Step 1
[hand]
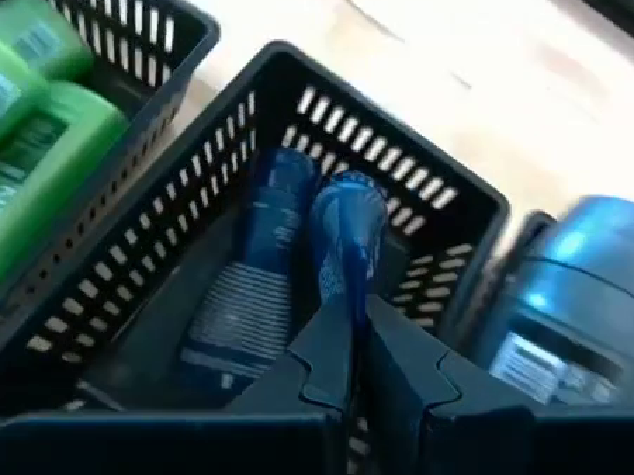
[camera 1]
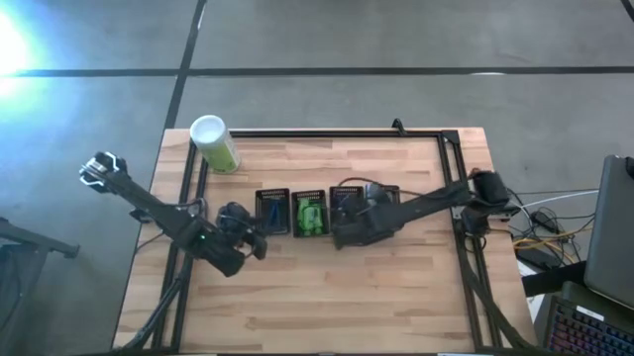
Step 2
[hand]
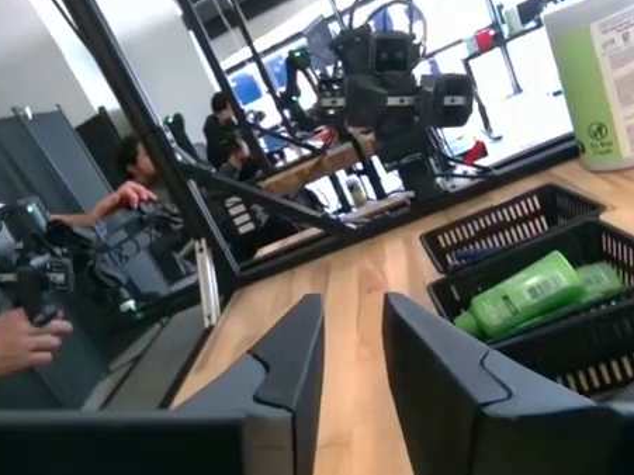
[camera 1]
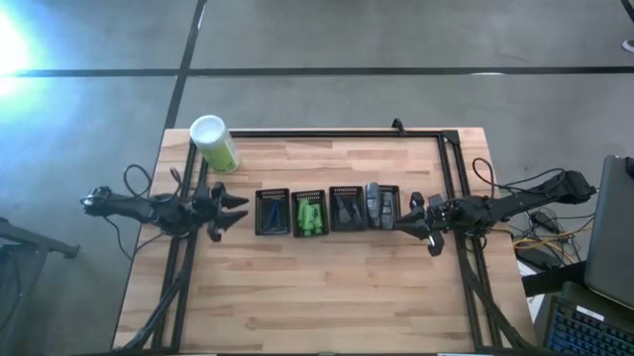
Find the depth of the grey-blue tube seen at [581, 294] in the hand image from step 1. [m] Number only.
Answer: 0.134
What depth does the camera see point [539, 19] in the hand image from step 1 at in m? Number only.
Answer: 0.319
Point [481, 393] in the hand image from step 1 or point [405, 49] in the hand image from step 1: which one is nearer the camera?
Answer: point [481, 393] in the hand image from step 1
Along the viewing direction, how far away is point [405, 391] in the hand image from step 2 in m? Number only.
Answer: 0.087
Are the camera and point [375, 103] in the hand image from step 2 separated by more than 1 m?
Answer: no
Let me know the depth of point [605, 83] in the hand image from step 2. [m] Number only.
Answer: 0.533
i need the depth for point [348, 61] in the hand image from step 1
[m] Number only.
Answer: 0.260
